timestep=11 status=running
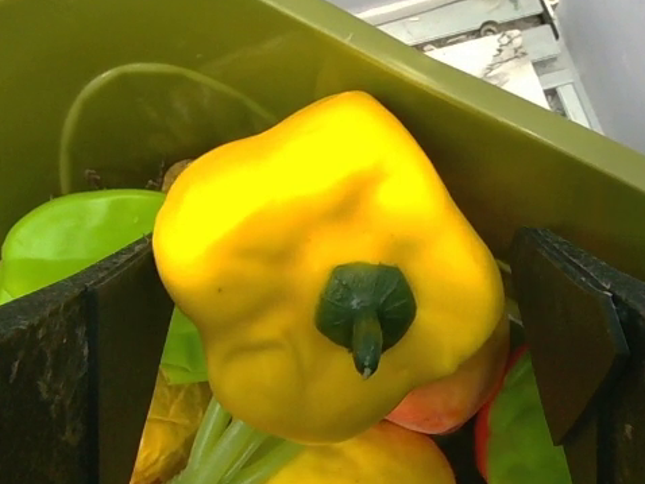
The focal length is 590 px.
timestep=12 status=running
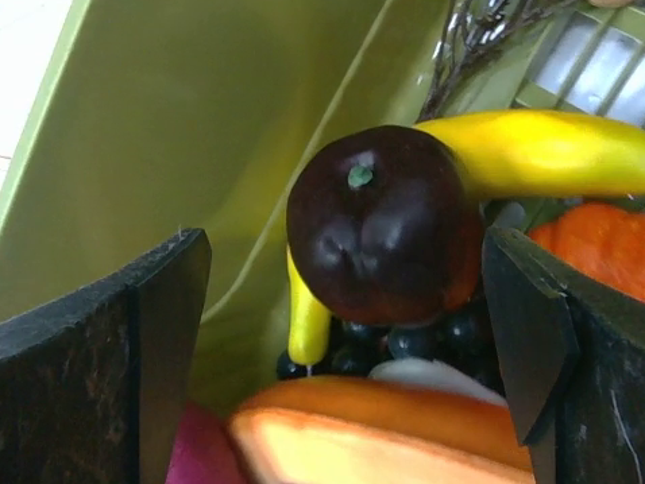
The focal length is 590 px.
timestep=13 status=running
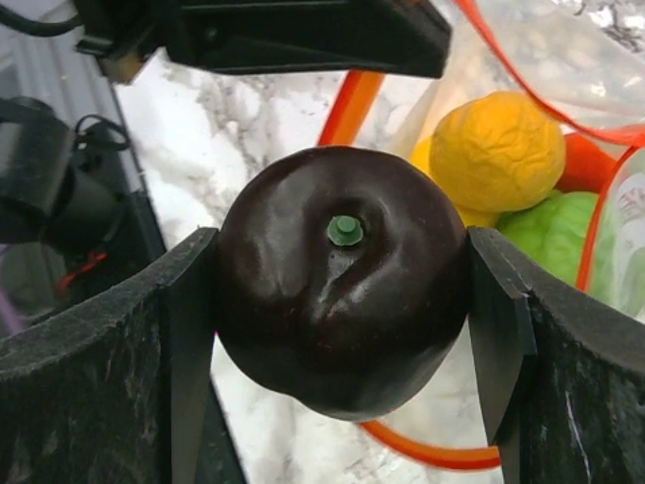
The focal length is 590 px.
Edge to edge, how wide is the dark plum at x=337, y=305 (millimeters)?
57
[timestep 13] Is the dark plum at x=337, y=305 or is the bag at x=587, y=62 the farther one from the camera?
bag
